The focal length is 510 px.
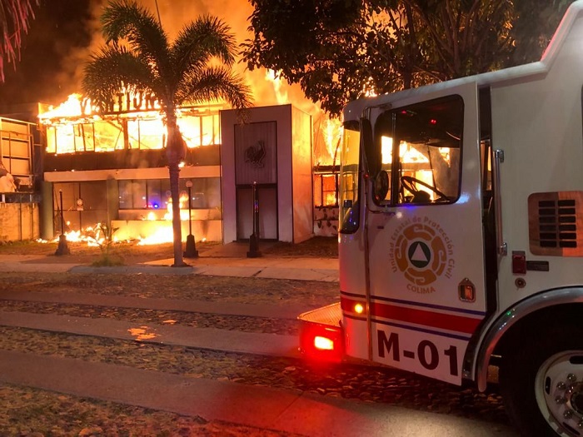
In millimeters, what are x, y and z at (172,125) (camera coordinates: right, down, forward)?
(-3417, -2686, 14641)

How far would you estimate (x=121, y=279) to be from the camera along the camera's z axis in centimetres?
1303

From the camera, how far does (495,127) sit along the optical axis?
3.50 m

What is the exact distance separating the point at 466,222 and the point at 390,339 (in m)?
1.16

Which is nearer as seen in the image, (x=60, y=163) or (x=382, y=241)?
(x=382, y=241)

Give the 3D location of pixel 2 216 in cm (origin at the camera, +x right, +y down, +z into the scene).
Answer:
(-1417, -12, 2489)

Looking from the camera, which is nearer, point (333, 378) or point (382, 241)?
point (382, 241)

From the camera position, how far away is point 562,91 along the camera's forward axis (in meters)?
3.25

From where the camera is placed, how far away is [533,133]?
336cm

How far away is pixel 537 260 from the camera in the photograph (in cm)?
331

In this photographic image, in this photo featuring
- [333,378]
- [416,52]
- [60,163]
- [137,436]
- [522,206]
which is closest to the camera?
[522,206]

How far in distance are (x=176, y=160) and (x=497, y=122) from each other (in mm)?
12208

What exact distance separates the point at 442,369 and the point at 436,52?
760 cm

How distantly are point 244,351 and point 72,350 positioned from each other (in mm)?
2268

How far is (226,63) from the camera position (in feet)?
46.6

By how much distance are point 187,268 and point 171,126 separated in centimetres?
411

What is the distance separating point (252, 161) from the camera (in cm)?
2045

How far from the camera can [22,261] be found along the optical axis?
57.9 ft

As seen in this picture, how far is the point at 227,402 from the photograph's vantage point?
4.68m

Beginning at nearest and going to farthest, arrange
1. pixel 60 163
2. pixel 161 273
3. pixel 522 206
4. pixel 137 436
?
pixel 522 206
pixel 137 436
pixel 161 273
pixel 60 163

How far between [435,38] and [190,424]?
7787 millimetres

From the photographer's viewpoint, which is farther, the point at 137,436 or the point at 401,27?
the point at 401,27

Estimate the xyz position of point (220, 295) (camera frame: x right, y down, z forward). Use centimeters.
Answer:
(-144, 156, 1027)
